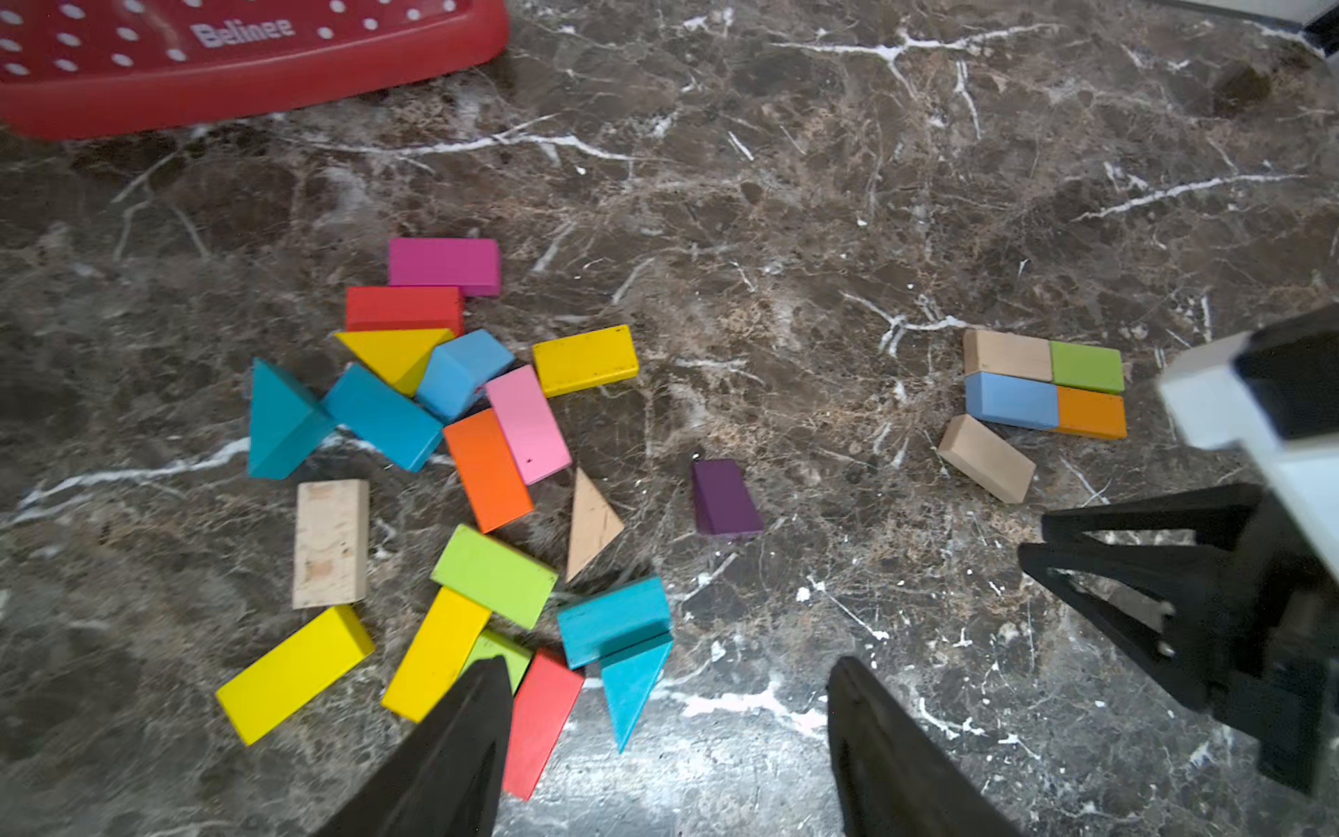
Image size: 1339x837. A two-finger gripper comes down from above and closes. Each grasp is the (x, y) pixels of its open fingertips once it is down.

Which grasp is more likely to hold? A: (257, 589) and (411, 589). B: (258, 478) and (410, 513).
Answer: A

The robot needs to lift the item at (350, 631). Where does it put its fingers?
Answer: [[280, 589], [393, 617]]

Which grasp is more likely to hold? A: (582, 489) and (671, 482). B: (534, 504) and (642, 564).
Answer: B

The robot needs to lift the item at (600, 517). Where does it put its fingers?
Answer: [[554, 520], [636, 524]]

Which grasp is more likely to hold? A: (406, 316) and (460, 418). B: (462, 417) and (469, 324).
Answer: A

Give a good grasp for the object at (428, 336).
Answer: [[375, 422], [447, 297]]

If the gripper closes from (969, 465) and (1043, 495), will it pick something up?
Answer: No

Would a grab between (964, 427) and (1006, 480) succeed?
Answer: No

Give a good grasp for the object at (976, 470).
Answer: [[950, 406], [1014, 511]]

